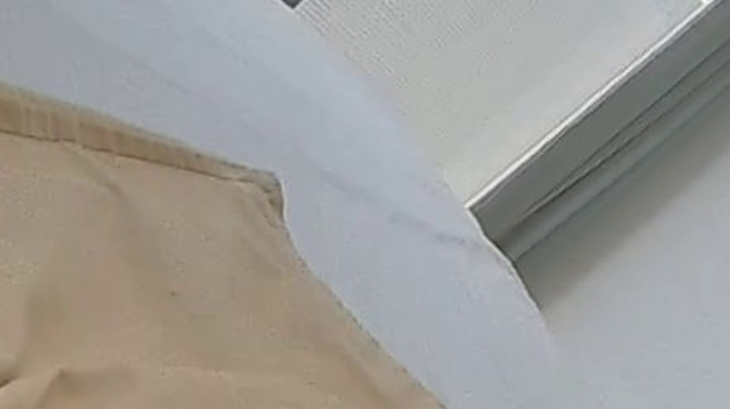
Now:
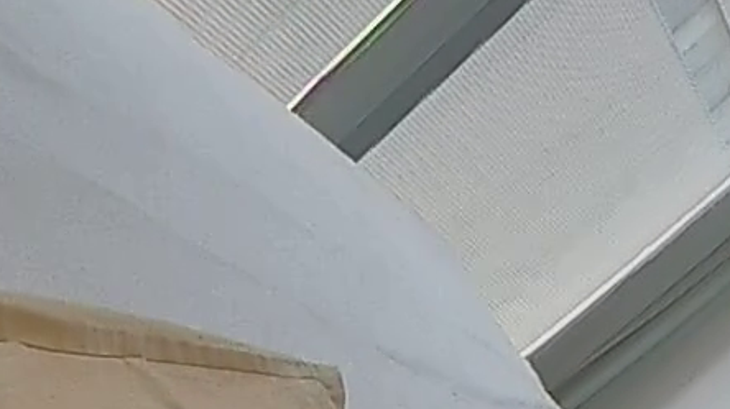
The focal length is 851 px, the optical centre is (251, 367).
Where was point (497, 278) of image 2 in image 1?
[436, 130]
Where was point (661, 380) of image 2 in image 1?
[602, 231]
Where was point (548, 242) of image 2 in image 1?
[487, 93]
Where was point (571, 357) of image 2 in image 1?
[512, 208]
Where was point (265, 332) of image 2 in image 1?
[202, 140]
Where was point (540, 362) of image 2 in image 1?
[481, 213]
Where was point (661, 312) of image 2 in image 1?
[601, 165]
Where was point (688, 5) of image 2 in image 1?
out of view
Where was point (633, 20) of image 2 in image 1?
out of view
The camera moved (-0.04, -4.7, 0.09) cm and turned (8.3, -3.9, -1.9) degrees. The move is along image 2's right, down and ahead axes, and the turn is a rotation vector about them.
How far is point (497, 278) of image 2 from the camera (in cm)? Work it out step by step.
In image 1: (436, 130)
Lens distortion: too large to triangulate
Depth by eye ≈ 200.3 cm
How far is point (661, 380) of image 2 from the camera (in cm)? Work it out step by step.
In image 1: (602, 231)
Lens distortion: too large to triangulate
Depth by eye ≈ 208.4 cm
